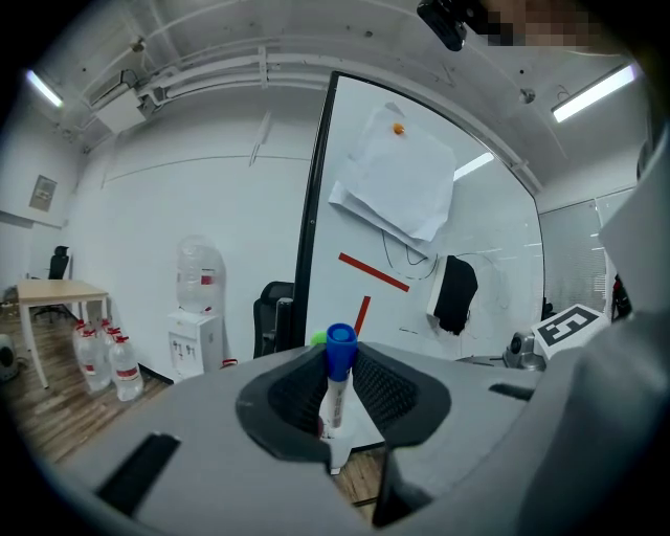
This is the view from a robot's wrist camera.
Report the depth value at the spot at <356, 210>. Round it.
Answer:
23 centimeters
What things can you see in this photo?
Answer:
Whiteboard, marker, paper, eraser, water dispenser, bottles, table, chairs
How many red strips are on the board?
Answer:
Two
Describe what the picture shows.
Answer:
A gripper holds a pen-like item in front of a whiteboard with paper pinned to it, in a white room with office furniture and large water bottles.
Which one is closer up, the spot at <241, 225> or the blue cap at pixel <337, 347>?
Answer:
the blue cap at pixel <337, 347>
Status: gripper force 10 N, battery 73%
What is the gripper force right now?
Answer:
10 N
